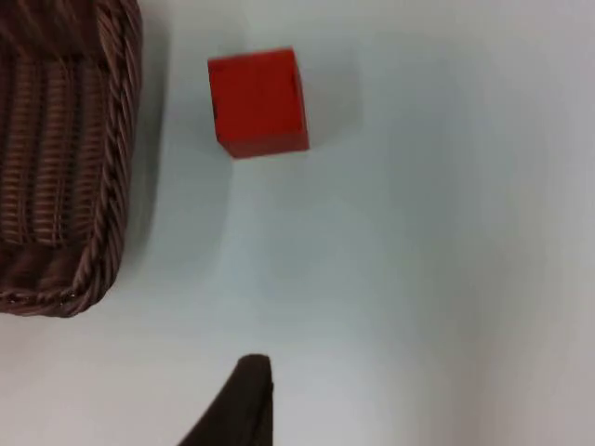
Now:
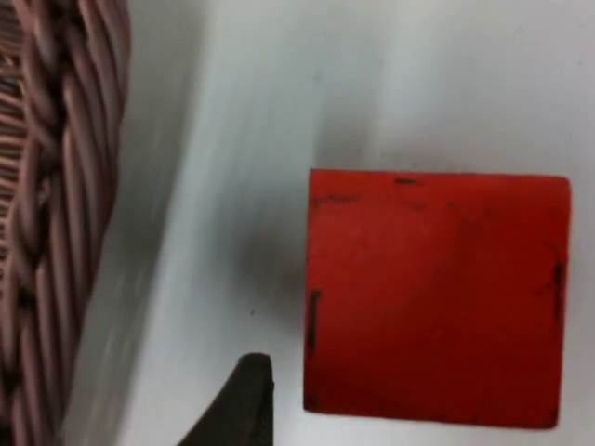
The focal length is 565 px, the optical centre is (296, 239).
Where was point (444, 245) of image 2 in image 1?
[260, 71]
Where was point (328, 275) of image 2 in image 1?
[221, 88]
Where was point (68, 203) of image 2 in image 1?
[128, 69]
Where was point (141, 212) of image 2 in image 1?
[153, 112]
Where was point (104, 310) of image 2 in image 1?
[142, 158]
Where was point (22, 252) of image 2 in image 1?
[115, 87]
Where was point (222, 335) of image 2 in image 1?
[196, 159]
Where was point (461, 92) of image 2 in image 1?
[283, 38]
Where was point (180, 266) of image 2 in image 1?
[173, 132]
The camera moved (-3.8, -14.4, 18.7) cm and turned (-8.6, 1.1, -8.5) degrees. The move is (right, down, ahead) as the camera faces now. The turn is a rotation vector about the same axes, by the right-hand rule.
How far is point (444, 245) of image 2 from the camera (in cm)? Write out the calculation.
Same point in image 1: (260, 71)
Lens distortion: small
With the camera's turn undone = (260, 71) rotated by (8.6, -1.1, 8.5) degrees = (280, -31)
Parallax in y = -31 - 245 = -276 px
Pixels from centre = -31 - 239 = -270 px
Depth = (focal length × move down - pixels from centre × move ahead) / parallax = (565 × (-14.4) - (-270) × 18.7) / (-276) = (-8136 - (-5049)) / (-276) = -3087 / (-276) = 11.2 cm
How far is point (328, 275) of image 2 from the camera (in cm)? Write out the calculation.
Same point in image 1: (221, 88)
Lens distortion: small
With the camera's turn undone = (221, 88) rotated by (8.6, -1.1, 8.5) degrees = (237, -19)
Parallax in y = -19 - 275 = -294 px
Pixels from centre = -19 - 239 = -258 px
Depth = (focal length × move down - pixels from centre × move ahead) / parallax = (565 × (-14.4) - (-258) × 18.7) / (-294) = (-8136 - (-4824.6)) / (-294) = -3311.4 / (-294) = 11.3 cm
